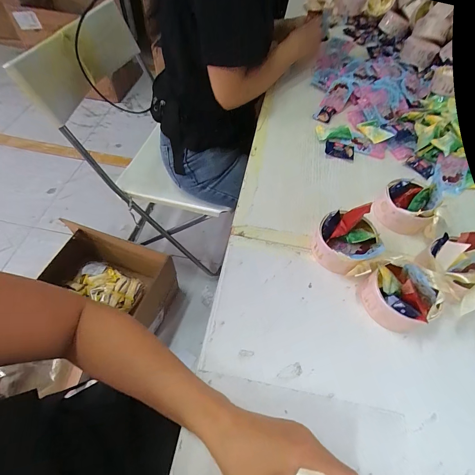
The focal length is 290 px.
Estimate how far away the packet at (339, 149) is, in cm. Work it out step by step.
Endpoints: (325, 147), (354, 153)
Actual size ≈ 5.6 cm
Size in the image = √((354 − 325)² + (153 − 147)²) = 30 px
Depth = focal length × actual size ÷ size in the image = 290 × 5.6 ÷ 30 = 54.1 cm
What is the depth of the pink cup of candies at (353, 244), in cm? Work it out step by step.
Endpoints: (311, 247), (384, 247)
Actual size ≈ 10.0 cm
Size in the image = 384 − 311 = 73 px
Depth = focal length × actual size ÷ size in the image = 290 × 10.0 ÷ 73 = 39.7 cm
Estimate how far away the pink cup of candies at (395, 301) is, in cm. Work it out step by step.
Endpoints: (358, 297), (443, 297)
Actual size ≈ 10.2 cm
Size in the image = 443 − 358 = 85 px
Depth = focal length × actual size ÷ size in the image = 290 × 10.2 ÷ 85 = 34.8 cm
